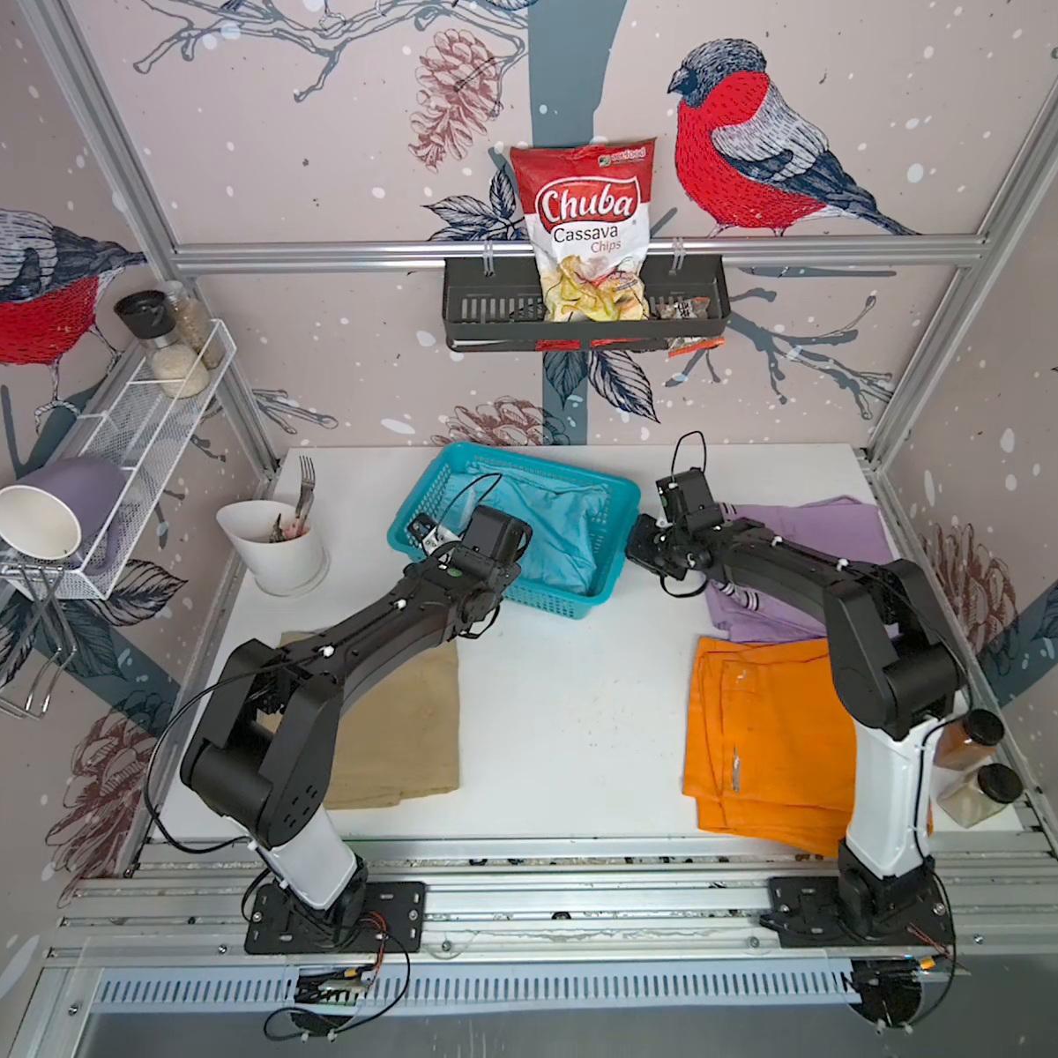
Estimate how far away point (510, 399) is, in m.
1.193
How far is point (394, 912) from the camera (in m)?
0.748
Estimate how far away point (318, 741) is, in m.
0.464
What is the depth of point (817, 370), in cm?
116.7
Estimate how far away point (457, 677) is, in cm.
94.6
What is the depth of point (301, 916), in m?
0.684
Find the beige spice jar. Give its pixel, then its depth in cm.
(986, 794), 75.0 cm
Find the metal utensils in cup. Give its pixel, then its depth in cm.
(297, 525), 102.0 cm
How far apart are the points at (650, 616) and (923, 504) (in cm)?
56.1
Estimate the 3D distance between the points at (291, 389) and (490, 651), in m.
0.619
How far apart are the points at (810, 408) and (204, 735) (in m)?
1.132
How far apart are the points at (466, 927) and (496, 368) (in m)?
0.843
